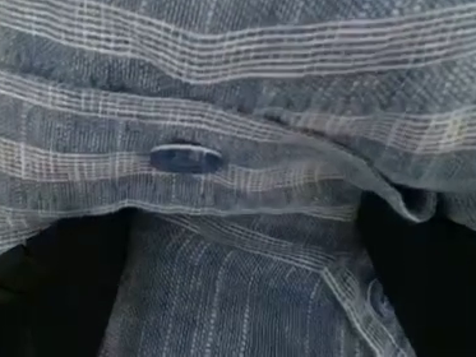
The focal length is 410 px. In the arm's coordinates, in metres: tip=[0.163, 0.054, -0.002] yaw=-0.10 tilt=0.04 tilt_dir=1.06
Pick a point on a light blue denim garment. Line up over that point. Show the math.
Light blue denim garment: pixel (355, 40)
Where the gripper would land: (241, 203)
Gap right in the image ≈ 0.014 m
Gap up in the image ≈ 0.046 m
Image right, in the arm's axes = (cos(yaw), sin(yaw)) = (cos(-0.10), sin(-0.10)) = (0.995, -0.100)
Image up, in the arm's axes = (-sin(yaw), cos(yaw)) = (0.100, 0.995)
Move = gap right × image right + gap up × image up = 0.014 × (0.995, -0.100) + 0.046 × (0.100, 0.995) = (0.019, 0.044) m
Goal = tip + move = (0.163, 0.054) + (0.019, 0.044) = (0.182, 0.098) m
Distance to move = √(0.019² + 0.044²) = 0.048 m
Lined up before the move (within 0.02 m)? 0.048 ≥ 0.02, so no
